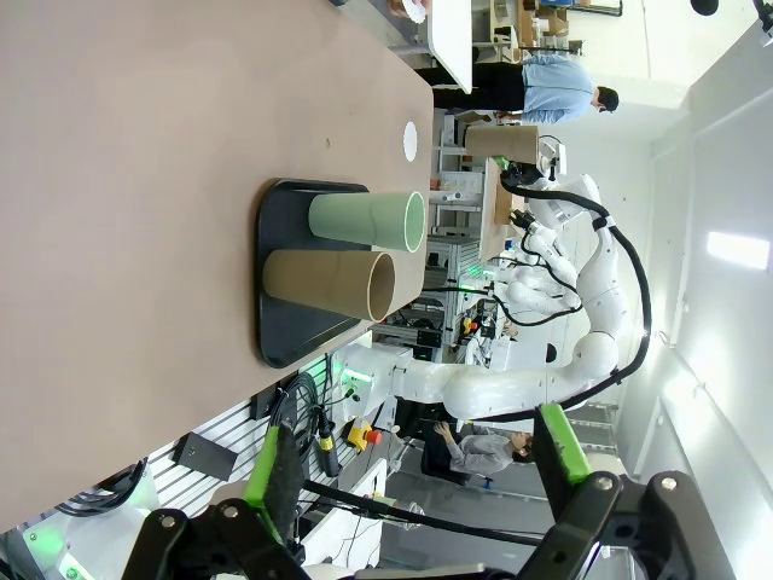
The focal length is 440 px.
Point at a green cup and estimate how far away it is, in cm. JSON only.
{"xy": [388, 220], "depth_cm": 58.1}
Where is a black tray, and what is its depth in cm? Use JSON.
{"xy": [291, 331], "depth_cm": 64.2}
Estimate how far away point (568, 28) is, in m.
4.052
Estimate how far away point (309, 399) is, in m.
1.005
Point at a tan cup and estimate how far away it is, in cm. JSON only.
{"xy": [344, 283], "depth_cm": 50.1}
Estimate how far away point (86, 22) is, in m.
0.253
